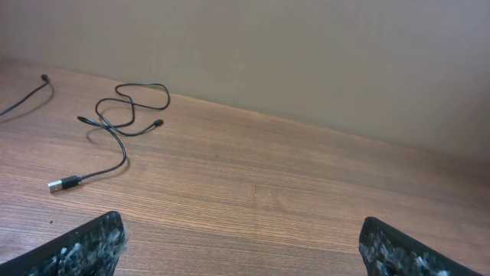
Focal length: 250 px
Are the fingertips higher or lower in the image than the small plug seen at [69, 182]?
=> Lower
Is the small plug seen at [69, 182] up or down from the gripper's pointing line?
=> Down
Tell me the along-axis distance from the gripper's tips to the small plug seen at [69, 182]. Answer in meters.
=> 0.172 m
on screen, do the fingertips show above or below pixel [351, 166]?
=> Below
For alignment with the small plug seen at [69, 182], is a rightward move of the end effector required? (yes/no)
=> No
